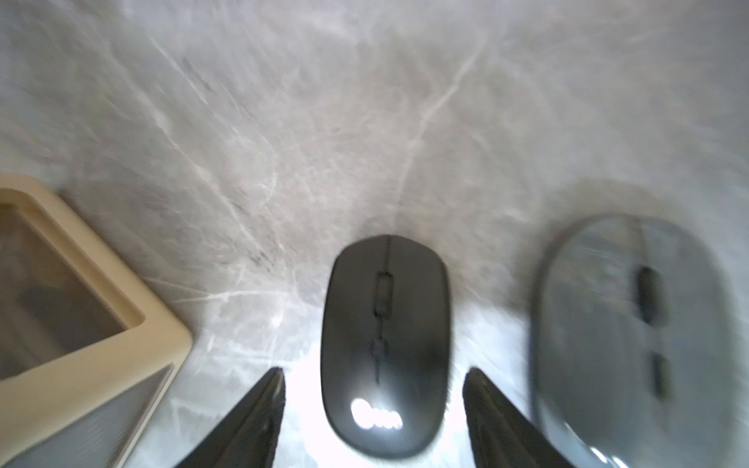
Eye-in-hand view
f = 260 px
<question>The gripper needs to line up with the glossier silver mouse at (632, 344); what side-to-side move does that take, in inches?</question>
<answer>I'd say 3.4 in to the right.</answer>
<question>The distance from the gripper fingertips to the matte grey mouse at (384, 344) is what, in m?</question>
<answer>Estimated at 0.016 m.</answer>
